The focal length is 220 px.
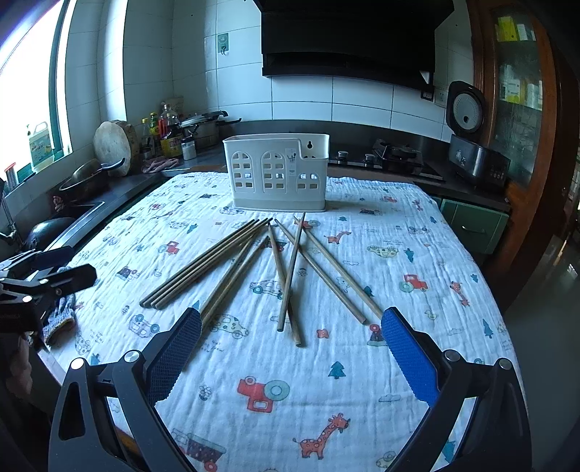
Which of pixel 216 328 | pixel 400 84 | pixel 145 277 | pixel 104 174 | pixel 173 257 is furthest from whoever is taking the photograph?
pixel 400 84

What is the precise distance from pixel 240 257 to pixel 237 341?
0.134 metres

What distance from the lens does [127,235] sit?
0.381m

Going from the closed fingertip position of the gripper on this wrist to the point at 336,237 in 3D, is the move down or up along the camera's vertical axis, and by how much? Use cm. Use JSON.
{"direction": "up", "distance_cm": 5.1}

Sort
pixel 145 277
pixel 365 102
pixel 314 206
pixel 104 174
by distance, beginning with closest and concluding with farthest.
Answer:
pixel 145 277 → pixel 314 206 → pixel 104 174 → pixel 365 102

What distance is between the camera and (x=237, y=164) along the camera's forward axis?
393 millimetres

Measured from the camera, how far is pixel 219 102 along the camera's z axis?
1073mm

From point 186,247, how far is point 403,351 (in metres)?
0.344

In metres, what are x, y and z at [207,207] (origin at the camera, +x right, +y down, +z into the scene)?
(-0.178, -0.088, 0.463)

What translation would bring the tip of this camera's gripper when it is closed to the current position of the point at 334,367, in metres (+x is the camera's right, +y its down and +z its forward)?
(0.042, 0.076, 0.056)

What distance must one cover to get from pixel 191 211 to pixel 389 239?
40.1 cm

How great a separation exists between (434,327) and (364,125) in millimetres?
1125

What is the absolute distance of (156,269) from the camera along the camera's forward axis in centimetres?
29.9

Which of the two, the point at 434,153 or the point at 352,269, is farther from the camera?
the point at 434,153

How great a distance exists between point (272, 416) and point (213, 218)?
362 millimetres

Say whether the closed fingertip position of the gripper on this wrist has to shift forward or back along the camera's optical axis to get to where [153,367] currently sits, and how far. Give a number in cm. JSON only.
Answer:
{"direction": "back", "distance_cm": 6.9}

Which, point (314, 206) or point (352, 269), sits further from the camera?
point (314, 206)

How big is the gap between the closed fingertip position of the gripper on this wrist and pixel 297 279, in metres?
0.154

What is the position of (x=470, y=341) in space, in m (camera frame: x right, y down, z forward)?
(0.217, 0.113, 0.183)

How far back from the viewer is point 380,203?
0.464 m

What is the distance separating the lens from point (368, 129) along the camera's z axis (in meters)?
1.022

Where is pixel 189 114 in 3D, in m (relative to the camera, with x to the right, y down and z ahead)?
(-0.635, -0.837, 1.131)

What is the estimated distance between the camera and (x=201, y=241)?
0.352m

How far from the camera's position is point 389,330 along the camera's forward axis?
9.8 cm

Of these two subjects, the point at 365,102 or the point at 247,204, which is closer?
the point at 247,204

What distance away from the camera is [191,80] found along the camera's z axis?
38.76 inches

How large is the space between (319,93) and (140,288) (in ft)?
3.888
